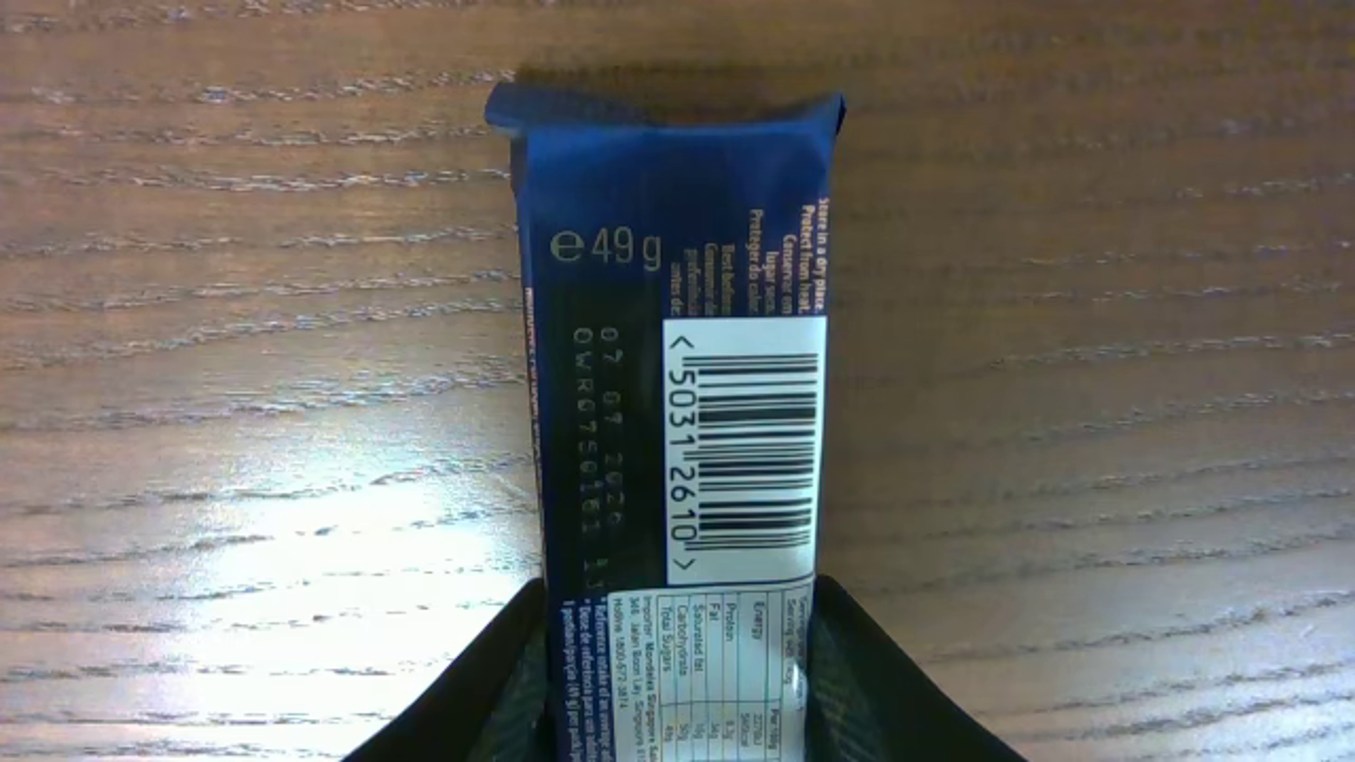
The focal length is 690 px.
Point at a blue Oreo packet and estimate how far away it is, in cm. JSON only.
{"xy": [670, 212], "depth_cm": 7.5}
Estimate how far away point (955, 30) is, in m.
0.080
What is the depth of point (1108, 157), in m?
0.084
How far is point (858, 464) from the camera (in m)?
0.093
